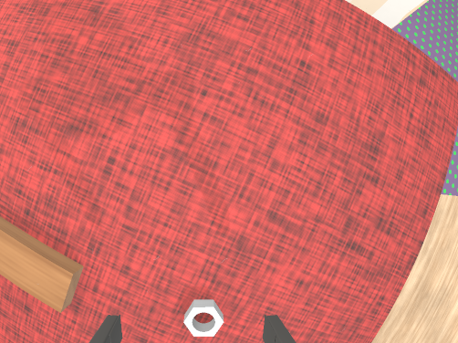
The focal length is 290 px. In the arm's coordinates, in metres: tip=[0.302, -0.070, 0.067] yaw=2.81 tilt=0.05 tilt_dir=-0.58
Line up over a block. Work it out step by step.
Block: pixel (29, 264)
Spot straight below the gripper: (196, 289)
Error right in the picture ≈ -0.128 m
Error up in the picture ≈ 0.019 m
Picture right, in the arm's axes = (cos(yaw), sin(yaw)) = (cos(2.81), sin(2.81)) = (-0.946, 0.326)
Picture up, in the arm's axes = (-sin(yaw), cos(yaw)) = (-0.326, -0.946)
Move = error right * picture right + error up * picture up = -0.128 * (-0.946, 0.326) + 0.019 * (-0.326, -0.946) = (0.115, -0.060) m
New position = tip + move = (0.302, -0.070) + (0.115, -0.060) = (0.417, -0.130) m
Distance to move = sqrt(0.115^2 + (-0.060)^2) = 0.130 m
Lined up before the move (within 0.02 m)? 0.130 >= 0.02, so no
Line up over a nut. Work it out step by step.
Nut: pixel (203, 327)
Spot straight below the gripper: (196, 289)
Error right in the picture ≈ 0.006 m
Error up in the picture ≈ -0.030 m
Picture right, in the arm's axes = (cos(yaw), sin(yaw)) = (cos(2.81), sin(2.81)) = (-0.946, 0.326)
Picture up, in the arm's axes = (-sin(yaw), cos(yaw)) = (-0.326, -0.946)
Move = error right * picture right + error up * picture up = 0.006 * (-0.946, 0.326) + (-0.030) * (-0.326, -0.946) = (0.004, 0.030) m
New position = tip + move = (0.302, -0.070) + (0.004, 0.030) = (0.306, -0.040) m
Distance to move = sqrt(0.004^2 + 0.030^2) = 0.030 m
Lined up before the move (within 0.02 m)? 0.030 >= 0.02, so no
